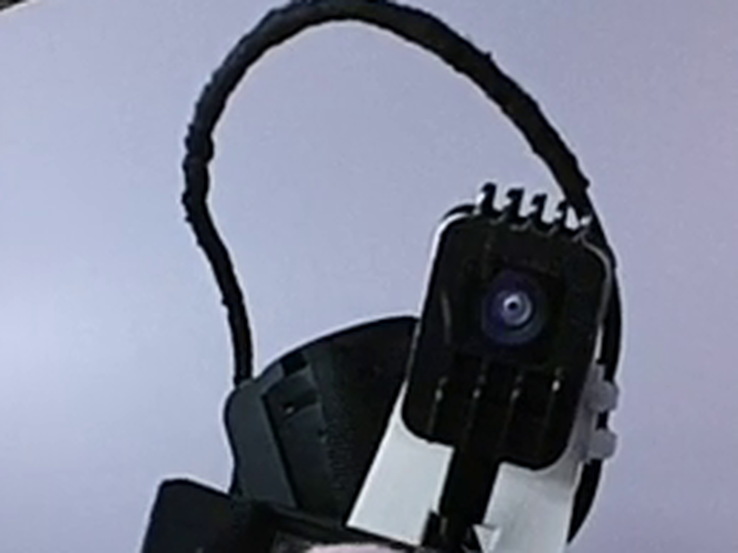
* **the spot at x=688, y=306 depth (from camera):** 631 mm
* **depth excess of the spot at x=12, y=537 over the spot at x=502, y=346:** 382 mm
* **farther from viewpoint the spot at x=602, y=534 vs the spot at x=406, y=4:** The spot at x=406, y=4
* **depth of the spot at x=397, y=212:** 648 mm
